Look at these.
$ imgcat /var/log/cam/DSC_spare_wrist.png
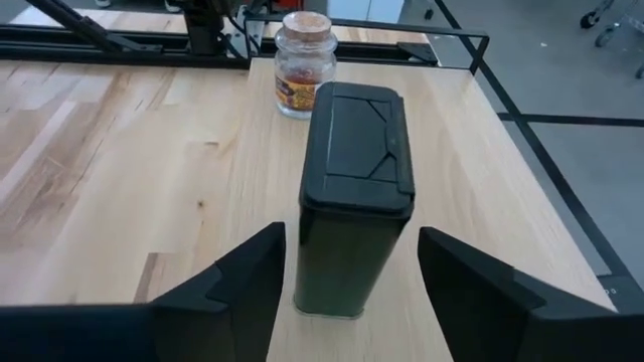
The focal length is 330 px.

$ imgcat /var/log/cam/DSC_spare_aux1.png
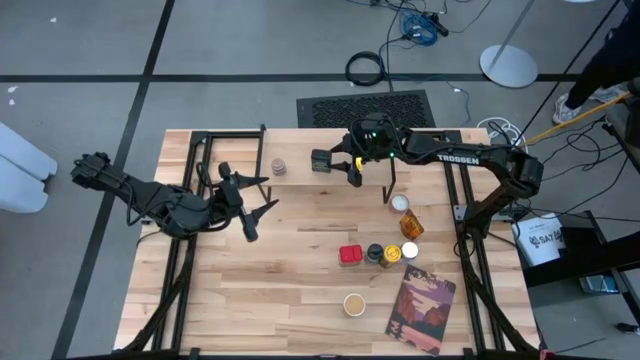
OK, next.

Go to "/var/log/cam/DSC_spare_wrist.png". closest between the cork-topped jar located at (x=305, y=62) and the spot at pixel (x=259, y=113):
The cork-topped jar located at (x=305, y=62).
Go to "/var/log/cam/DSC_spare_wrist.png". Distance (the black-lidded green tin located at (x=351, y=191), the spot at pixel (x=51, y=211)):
38.1 cm.
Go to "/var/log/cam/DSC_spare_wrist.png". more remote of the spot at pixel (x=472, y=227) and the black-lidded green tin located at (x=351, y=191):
The spot at pixel (x=472, y=227).
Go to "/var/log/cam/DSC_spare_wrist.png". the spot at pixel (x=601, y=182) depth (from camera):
149.9 cm.
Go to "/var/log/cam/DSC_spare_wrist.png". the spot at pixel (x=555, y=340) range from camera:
5.2 cm.
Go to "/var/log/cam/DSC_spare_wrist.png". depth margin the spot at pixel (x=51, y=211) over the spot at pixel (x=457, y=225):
14.9 cm.
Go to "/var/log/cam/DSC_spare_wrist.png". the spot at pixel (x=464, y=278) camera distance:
7.9 cm.
